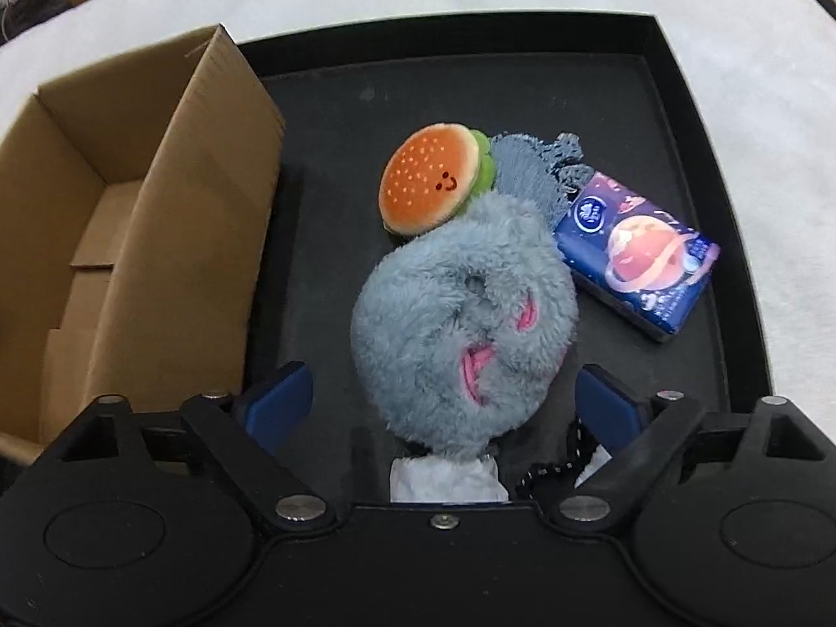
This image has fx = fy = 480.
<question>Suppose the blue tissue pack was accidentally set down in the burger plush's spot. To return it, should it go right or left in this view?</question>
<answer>Right</answer>
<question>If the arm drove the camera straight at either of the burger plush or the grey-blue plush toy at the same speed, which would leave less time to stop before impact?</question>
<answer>The grey-blue plush toy</answer>
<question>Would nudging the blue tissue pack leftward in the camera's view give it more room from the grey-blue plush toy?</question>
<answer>No</answer>
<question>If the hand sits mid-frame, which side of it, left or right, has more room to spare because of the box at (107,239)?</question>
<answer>Right</answer>
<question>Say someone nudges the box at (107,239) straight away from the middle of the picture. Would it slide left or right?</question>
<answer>Left</answer>
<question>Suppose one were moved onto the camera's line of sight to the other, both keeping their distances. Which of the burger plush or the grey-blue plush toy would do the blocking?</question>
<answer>The grey-blue plush toy</answer>
